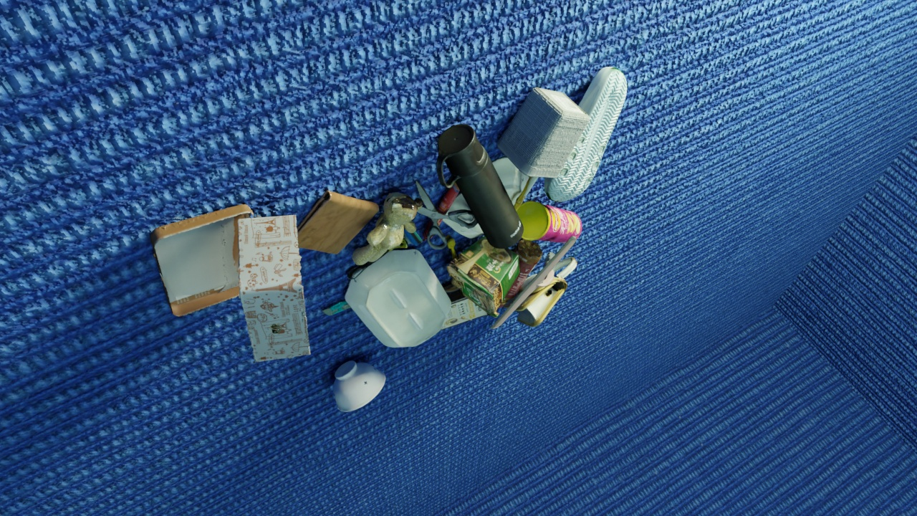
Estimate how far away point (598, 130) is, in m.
1.09
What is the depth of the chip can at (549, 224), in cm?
127.0
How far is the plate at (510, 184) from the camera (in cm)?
117.8
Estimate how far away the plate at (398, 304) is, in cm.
122.1
